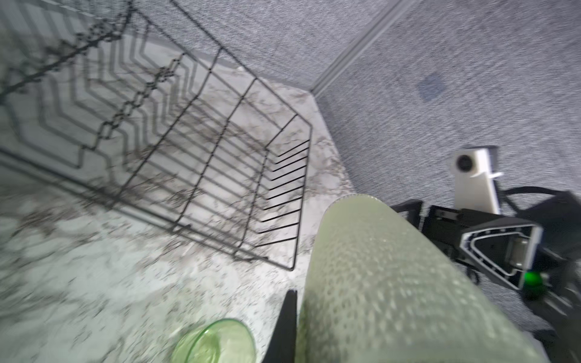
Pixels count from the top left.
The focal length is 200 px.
Of the two, the point at (376, 174) and the point at (58, 233), the farther is the point at (376, 174).
The camera sees the point at (85, 91) at a depth of 31.2 cm.
In this image, the point at (539, 99) is behind the point at (164, 64) by roughly 8.5 cm.
